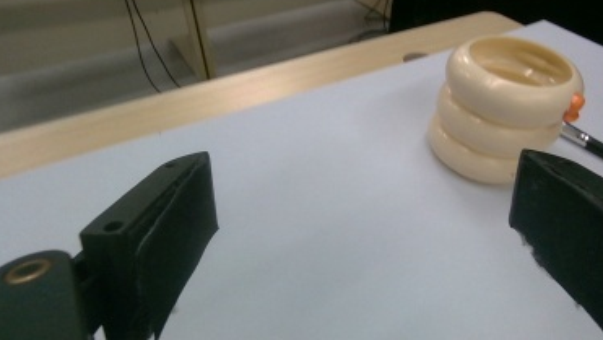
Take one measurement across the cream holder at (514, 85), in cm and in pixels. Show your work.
Real size ≈ 12.6 cm
Opposite edges: (486, 183), (527, 41)
Size in the image = √((527 − 486)² + (183 − 41)²) = 148 px
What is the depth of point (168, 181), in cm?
7.6
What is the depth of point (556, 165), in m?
0.081
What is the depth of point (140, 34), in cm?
129.3
